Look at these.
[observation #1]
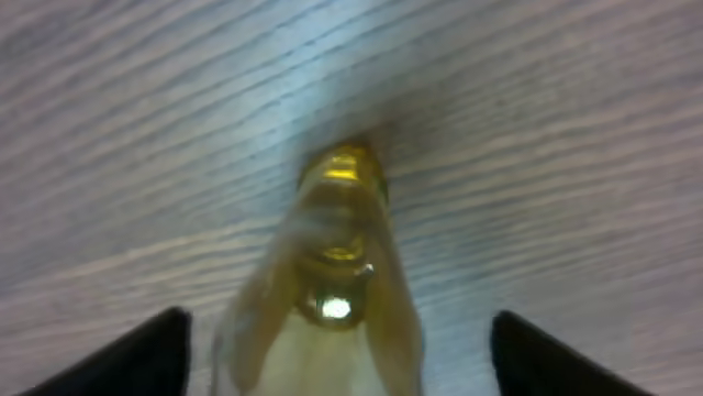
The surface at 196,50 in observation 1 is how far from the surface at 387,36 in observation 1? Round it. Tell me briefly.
Roughly 9 centimeters.

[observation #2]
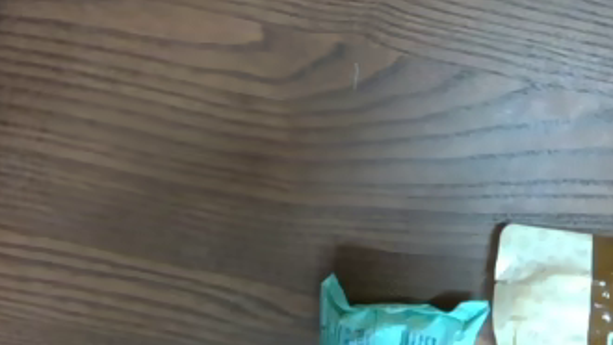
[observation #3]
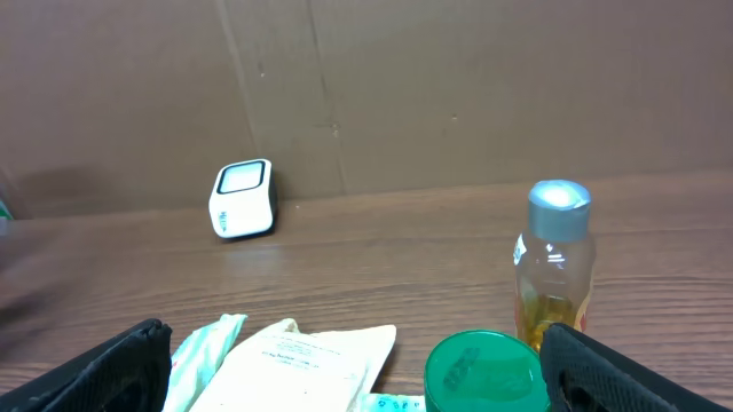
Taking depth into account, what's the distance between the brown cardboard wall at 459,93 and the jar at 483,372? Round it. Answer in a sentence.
It comes to 45 centimeters.

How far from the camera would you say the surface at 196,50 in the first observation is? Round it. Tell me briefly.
17 centimeters, roughly.

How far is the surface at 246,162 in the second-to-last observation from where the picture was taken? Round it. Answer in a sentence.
The surface at 246,162 in the second-to-last observation sits about 30 centimeters away.

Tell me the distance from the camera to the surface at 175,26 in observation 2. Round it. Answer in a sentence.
The camera is 30 centimeters from the surface at 175,26 in observation 2.

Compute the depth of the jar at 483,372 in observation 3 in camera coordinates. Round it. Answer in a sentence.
Its depth is about 19 centimeters.

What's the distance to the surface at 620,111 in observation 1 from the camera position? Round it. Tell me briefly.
17 centimeters.

